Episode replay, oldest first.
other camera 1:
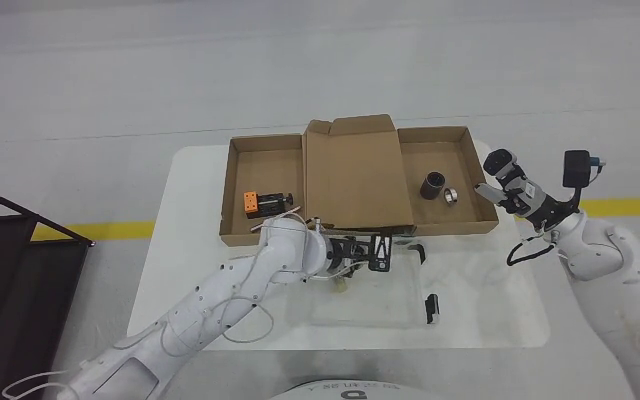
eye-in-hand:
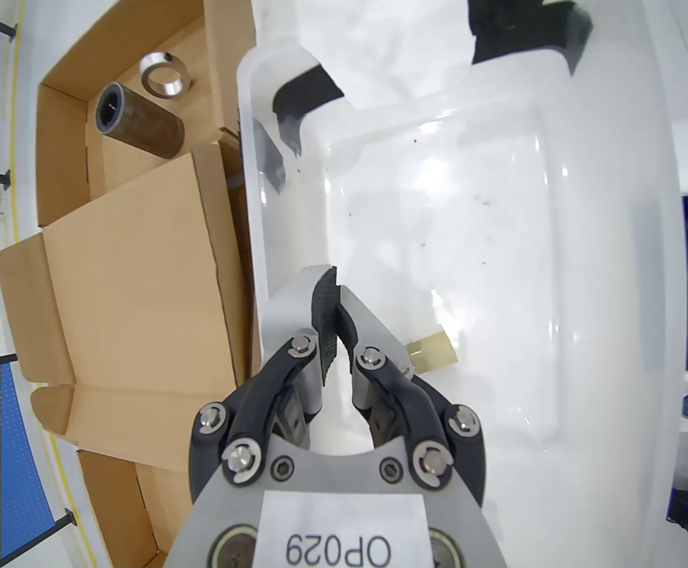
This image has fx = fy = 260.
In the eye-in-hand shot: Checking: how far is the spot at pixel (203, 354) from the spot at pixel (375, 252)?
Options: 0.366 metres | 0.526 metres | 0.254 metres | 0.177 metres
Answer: 0.177 metres
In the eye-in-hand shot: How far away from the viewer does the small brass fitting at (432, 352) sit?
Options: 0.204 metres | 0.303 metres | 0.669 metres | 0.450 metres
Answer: 0.204 metres
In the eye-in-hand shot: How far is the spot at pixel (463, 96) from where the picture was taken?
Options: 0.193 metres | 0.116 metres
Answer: 0.193 metres
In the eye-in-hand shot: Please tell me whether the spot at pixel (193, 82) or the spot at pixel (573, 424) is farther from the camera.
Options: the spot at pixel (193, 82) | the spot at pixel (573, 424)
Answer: the spot at pixel (193, 82)
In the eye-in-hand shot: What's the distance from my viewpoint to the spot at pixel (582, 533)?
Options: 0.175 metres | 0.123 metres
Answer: 0.175 metres
